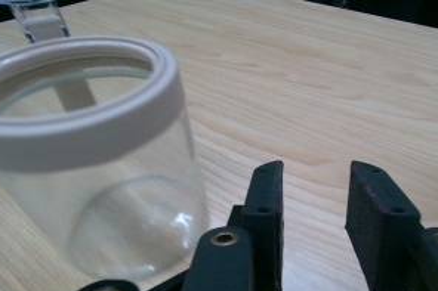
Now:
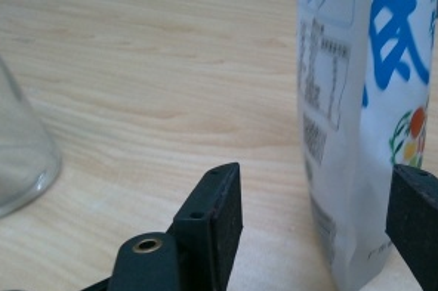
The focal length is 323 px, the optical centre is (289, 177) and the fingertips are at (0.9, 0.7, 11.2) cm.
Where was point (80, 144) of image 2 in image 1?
[221, 185]
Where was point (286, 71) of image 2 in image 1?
[435, 118]
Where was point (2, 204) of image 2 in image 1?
[154, 258]
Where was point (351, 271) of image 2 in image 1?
out of view
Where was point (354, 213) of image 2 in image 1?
out of view
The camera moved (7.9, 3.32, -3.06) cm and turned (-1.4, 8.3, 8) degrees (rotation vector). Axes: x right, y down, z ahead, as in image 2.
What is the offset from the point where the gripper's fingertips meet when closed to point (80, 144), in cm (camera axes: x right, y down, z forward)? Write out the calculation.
Same point in image 1: (221, 185)
Lens distortion: small
Corrected for the turn = (221, 185) rotated by (1.4, -8.3, -8) degrees = (172, 190)
Parallax in x = 172 − 80 = 92 px
Pixels from centre = 172 − 289 = -117 px
Depth = (focal length × move right − pixels from centre × move ahead) ÷ parallax = (323 × 7.9 − (-117) × (-3.06)) ÷ 92 = (2551.7 − 358.02) ÷ 92 = 2193.68 ÷ 92 = 23.8 cm
Right of the camera = (x − centre x) × depth ÷ focal length = (80 − 289) × 23.8 ÷ 323 = -15.4 cm
Down from the camera = (y − centre y) × depth ÷ focal length = (144 − 177) × 23.8 ÷ 323 = -2.4 cm
From the fingertips = (right, down, depth) − fingertips = (-15.4, -2.4, 23.8) − (0.9, 0.7, 11.2) = (-16.3, -3.1, 12.6) cm
Between the fingers? no
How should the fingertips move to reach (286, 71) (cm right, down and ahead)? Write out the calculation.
Same point in image 1: (435, 118)
Lens distortion: small
Corrected for the turn = (435, 118) rotated by (1.4, -8.3, -8) degrees = (373, 97)
Parallax in x = 373 − 286 = 87 px
Pixels from centre = 373 − 289 = 84 px
Depth = (focal length × move right − pixels from centre × move ahead) ÷ parallax = (323 × 7.9 − 84 × (-3.06)) ÷ 87 = (2551.7 − (-257.04)) ÷ 87 = 2808.74 ÷ 87 = 32.3 cm
Right of the camera = (x − centre x) × depth ÷ focal length = (286 − 289) × 32.3 ÷ 323 = -0.3 cm
Down from the camera = (y − centre y) × depth ÷ focal length = (71 − 177) × 32.3 ÷ 323 = -10.6 cm
From the fingertips = (right, down, depth) − fingertips = (-0.3, -10.6, 32.3) − (0.9, 0.7, 11.2) = (-1.2, -11.3, 21.1) cm
Between the fingers? no
